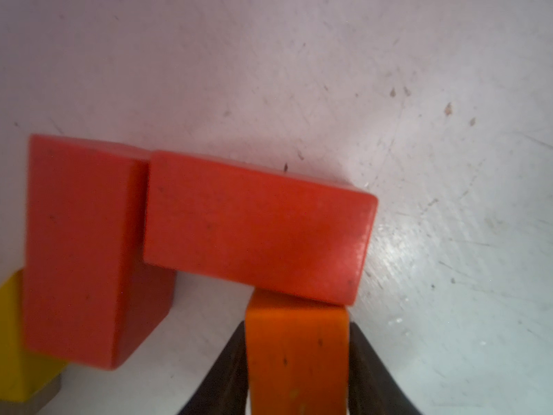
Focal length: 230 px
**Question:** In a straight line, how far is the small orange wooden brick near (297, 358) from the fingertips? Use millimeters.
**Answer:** The distance separating the small orange wooden brick near (297, 358) from the fingertips is 31 millimeters.

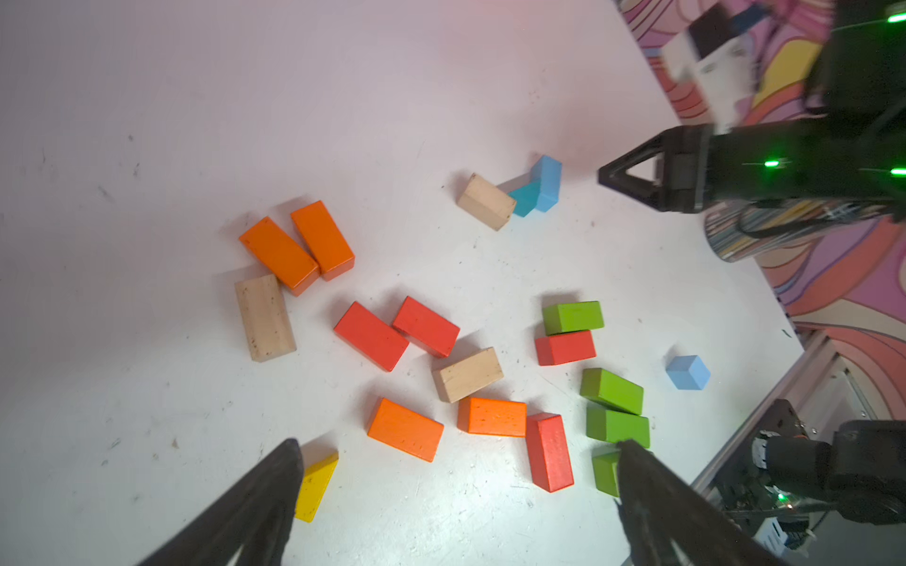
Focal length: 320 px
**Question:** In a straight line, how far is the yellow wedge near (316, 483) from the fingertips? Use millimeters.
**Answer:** The distance separating the yellow wedge near (316, 483) from the fingertips is 194 millimeters.

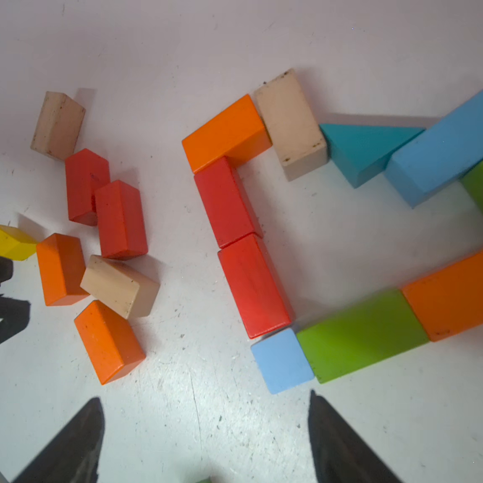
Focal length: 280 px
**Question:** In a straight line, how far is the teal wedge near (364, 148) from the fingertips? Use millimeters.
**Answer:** The distance separating the teal wedge near (364, 148) from the fingertips is 162 millimeters.

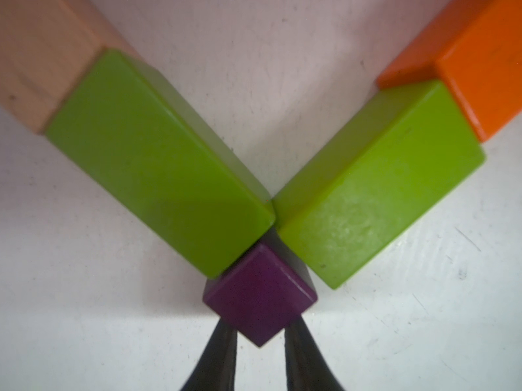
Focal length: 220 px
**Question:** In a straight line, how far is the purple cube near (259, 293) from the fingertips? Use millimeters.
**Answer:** The distance separating the purple cube near (259, 293) from the fingertips is 26 millimeters.

